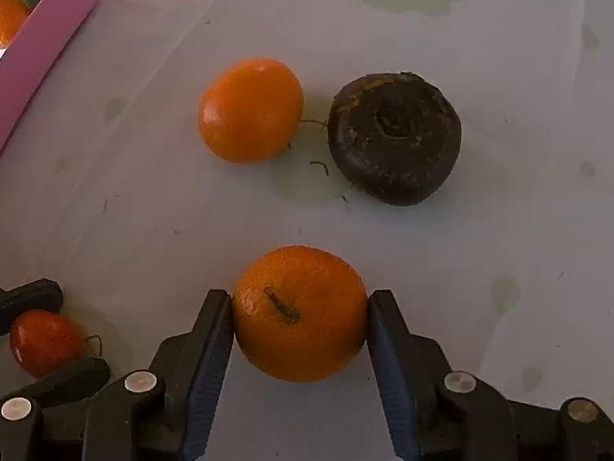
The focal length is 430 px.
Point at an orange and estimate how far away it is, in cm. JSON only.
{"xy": [298, 305], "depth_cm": 10.5}
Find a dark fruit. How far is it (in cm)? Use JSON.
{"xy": [394, 131], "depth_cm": 13.2}
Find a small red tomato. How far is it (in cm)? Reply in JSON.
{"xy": [44, 340], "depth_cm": 12.1}
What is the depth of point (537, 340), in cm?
12.1
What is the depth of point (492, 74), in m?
0.160
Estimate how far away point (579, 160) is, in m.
0.141
